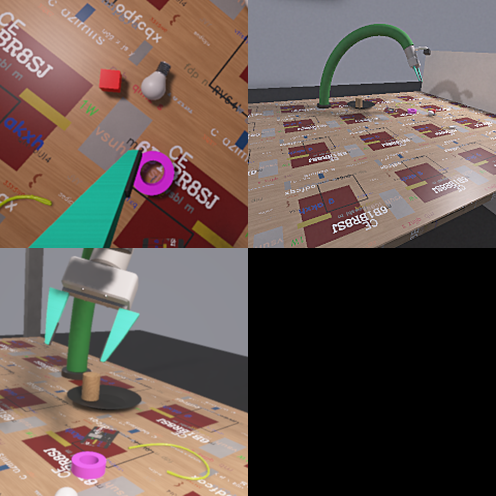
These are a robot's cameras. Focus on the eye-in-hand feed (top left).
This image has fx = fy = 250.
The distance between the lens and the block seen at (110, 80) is 321 mm.
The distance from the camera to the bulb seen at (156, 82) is 308 mm.
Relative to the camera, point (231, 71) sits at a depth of 332 mm.
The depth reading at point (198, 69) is 336 mm.
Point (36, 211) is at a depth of 341 mm.
